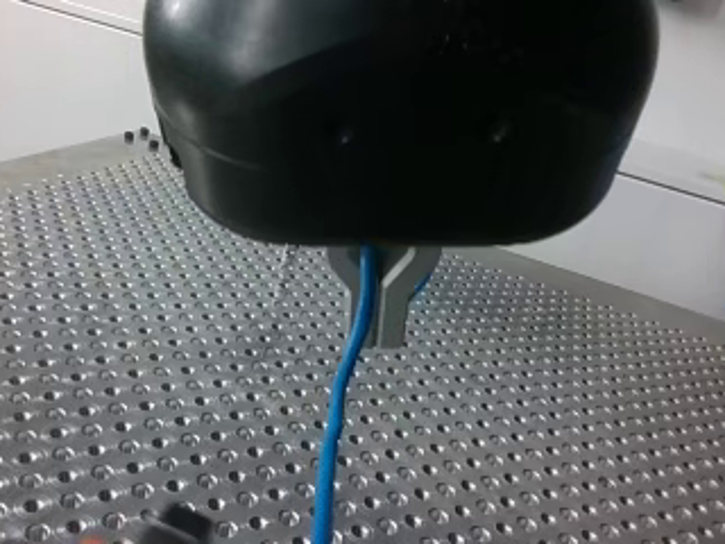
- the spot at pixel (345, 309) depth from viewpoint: 19 inches
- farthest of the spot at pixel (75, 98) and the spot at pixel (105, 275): The spot at pixel (75, 98)
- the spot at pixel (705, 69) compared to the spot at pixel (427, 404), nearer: The spot at pixel (427, 404)
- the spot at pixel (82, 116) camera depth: 52 inches
